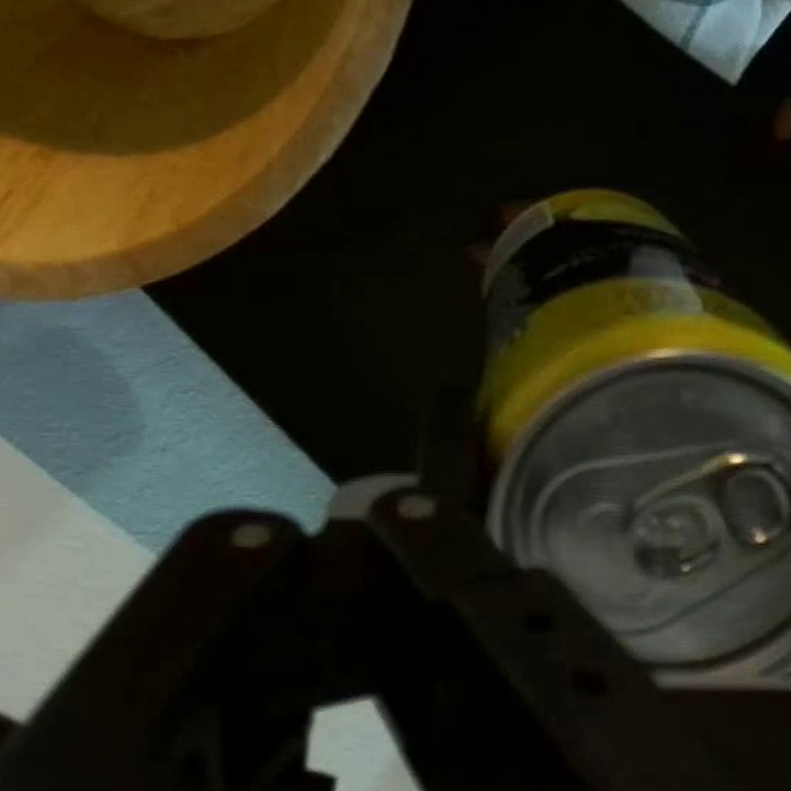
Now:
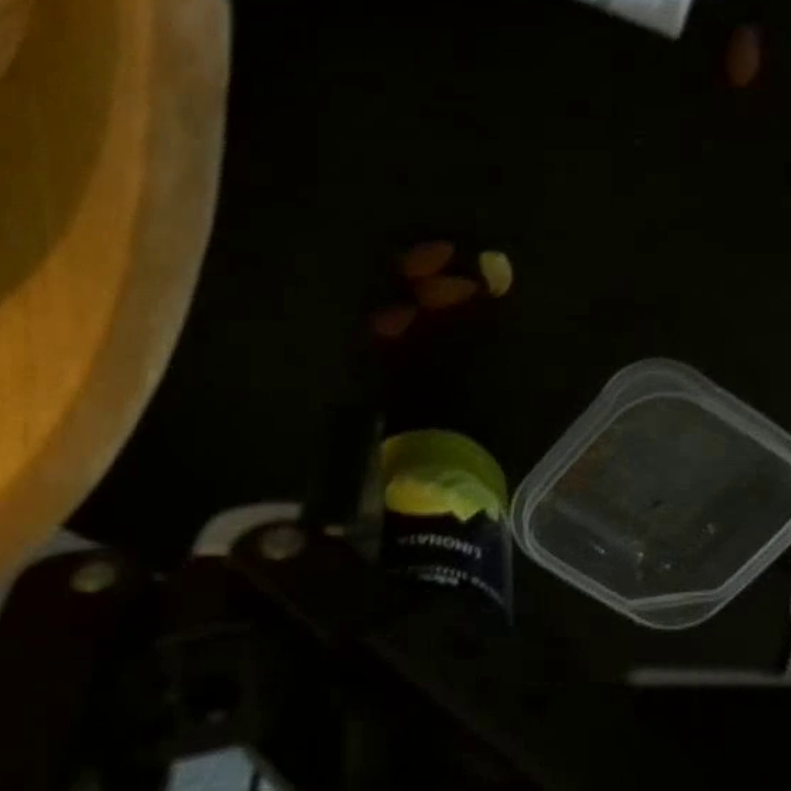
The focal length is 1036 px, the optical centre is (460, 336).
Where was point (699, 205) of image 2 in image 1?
[736, 234]
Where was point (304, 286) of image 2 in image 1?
[428, 218]
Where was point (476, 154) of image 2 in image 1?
[579, 150]
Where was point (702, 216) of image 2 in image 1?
[737, 244]
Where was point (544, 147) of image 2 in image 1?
[630, 158]
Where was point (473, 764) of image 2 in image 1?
on the gripper
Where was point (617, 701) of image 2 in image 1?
on the gripper
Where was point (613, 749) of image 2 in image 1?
on the gripper
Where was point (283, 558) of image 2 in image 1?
on the gripper
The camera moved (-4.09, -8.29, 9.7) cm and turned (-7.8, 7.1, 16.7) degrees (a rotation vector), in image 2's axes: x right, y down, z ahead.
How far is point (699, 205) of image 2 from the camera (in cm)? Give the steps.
In image 1: (736, 234)
Lens distortion: small
Corrected for the turn = (736, 234) rotated by (7.8, -7.1, -16.7) degrees = (548, 37)
Disparity in y = 37 − 205 = -168 px
Pixels from centre = 37 − 336 = -299 px
Depth = (focal length × move down − pixels from centre × move ahead) ÷ disparity = (1036 × (-8.29) − (-299) × 9.7) ÷ (-168) = (-8588.44 − (-2900.3)) ÷ (-168) = -5688.14 ÷ (-168) = 33.9 cm
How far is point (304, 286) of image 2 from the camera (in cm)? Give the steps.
In image 1: (428, 218)
Lens distortion: small
Corrected for the turn = (428, 218) rotated by (7.8, -7.1, -16.7) degrees = (243, 105)
Disparity in y = 105 − 286 = -181 px
Pixels from centre = 105 − 336 = -231 px
Depth = (focal length × move down − pixels from centre × move ahead) ÷ disparity = (1036 × (-8.29) − (-231) × 9.7) ÷ (-181) = (-8588.44 − (-2240.7)) ÷ (-181) = -6347.74 ÷ (-181) = 35.1 cm
